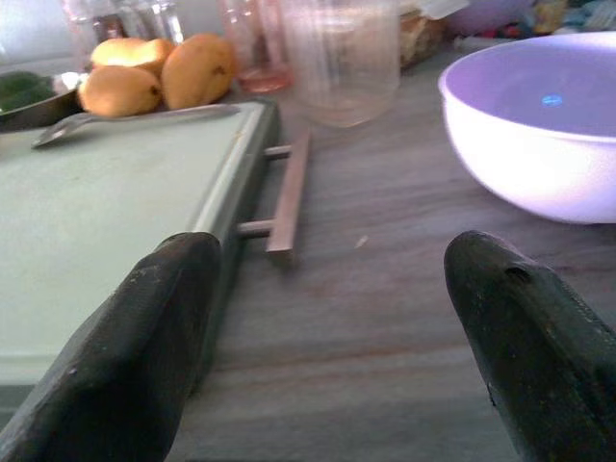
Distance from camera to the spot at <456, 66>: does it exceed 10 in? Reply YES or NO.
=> NO
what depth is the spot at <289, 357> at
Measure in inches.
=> The camera is 6 in from the spot at <289, 357>.
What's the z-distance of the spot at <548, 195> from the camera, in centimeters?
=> 15 cm, roughly.
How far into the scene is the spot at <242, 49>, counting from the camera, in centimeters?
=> 42 cm.
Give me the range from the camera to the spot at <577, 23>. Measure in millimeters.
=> The camera is 407 mm from the spot at <577, 23>.
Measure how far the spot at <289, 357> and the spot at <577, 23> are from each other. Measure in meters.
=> I get 0.47 m.
